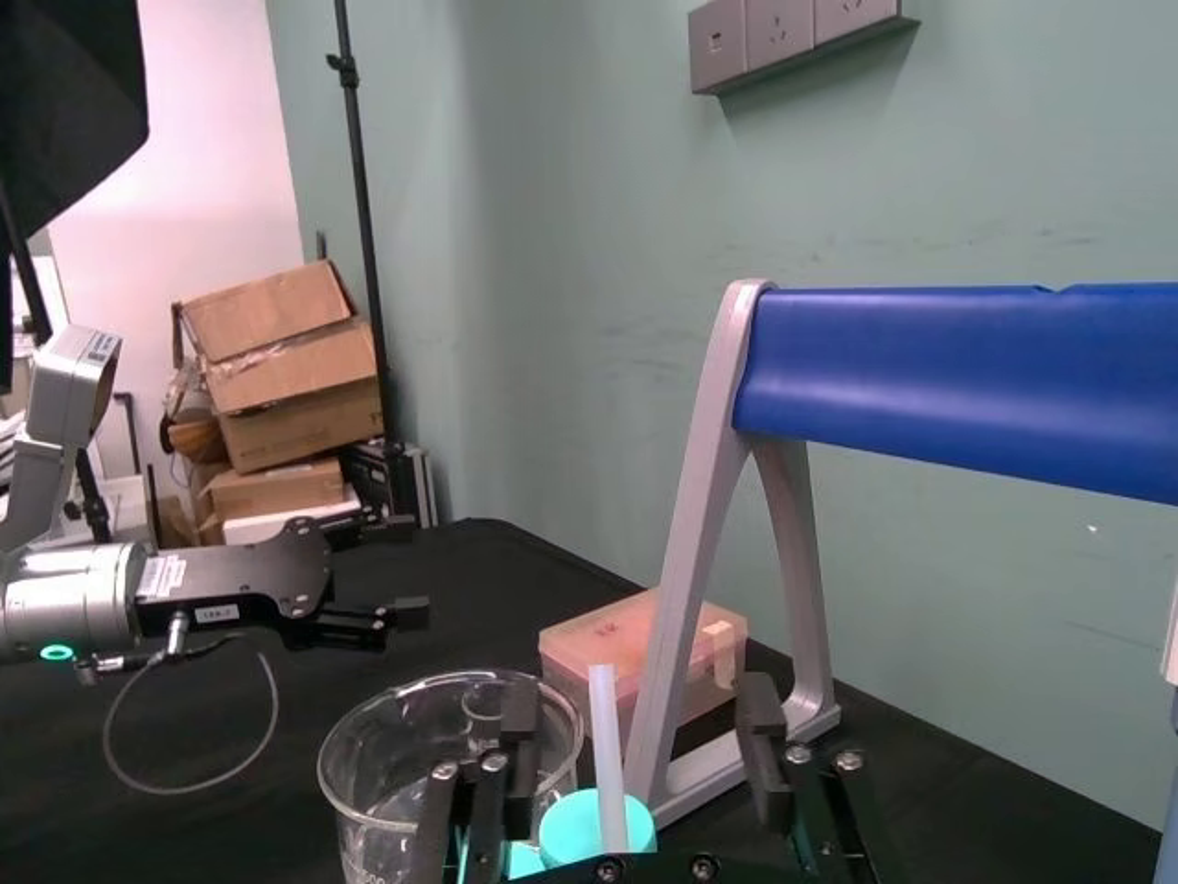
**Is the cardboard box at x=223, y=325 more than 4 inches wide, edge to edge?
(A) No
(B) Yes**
(B) Yes

